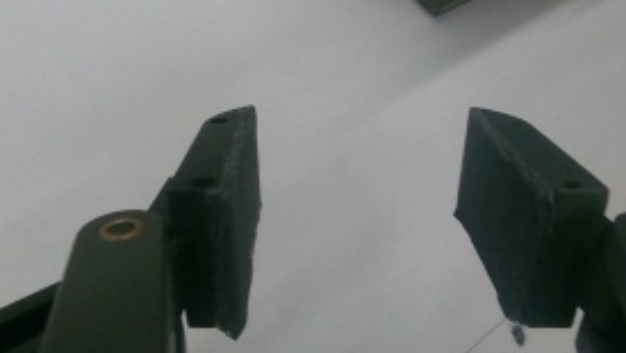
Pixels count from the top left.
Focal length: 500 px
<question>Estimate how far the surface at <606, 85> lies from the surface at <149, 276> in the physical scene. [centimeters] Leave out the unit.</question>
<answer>21.4</answer>
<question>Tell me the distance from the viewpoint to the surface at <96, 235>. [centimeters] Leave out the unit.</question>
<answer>7.7</answer>
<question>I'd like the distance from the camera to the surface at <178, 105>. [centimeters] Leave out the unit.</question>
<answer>18.4</answer>
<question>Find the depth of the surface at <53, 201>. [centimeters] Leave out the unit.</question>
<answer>16.2</answer>
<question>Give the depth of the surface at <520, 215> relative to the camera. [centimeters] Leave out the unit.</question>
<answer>8.8</answer>
